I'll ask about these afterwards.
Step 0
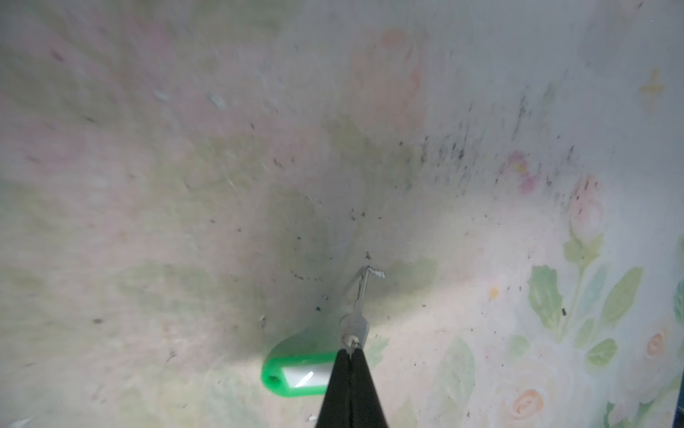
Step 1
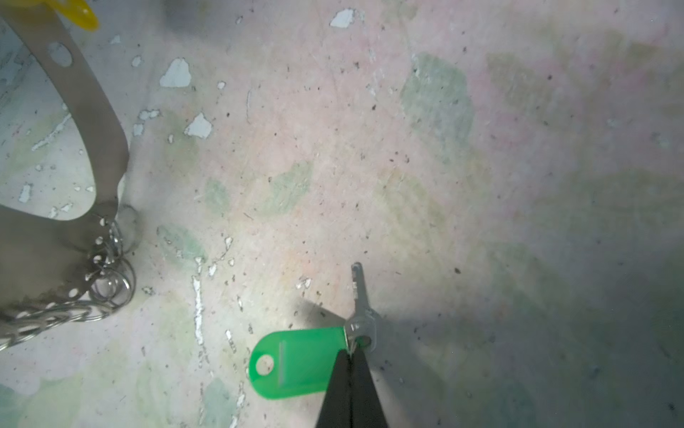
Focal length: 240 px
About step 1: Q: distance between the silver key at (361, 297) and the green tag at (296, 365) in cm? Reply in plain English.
My estimate is 3.8 cm.

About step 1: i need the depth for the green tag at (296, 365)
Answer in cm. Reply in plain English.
That's 9.4 cm.

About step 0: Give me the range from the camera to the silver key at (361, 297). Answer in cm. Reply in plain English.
It's roughly 12.4 cm from the lens.

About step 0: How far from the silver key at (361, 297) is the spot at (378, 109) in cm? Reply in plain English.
Somewhere around 8.6 cm.

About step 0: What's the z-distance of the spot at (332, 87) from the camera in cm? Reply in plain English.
The spot at (332, 87) sits about 10.6 cm away.

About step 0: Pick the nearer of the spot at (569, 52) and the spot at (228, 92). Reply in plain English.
That would be the spot at (228, 92).

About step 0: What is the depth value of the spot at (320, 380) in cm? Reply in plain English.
That's 11.3 cm.

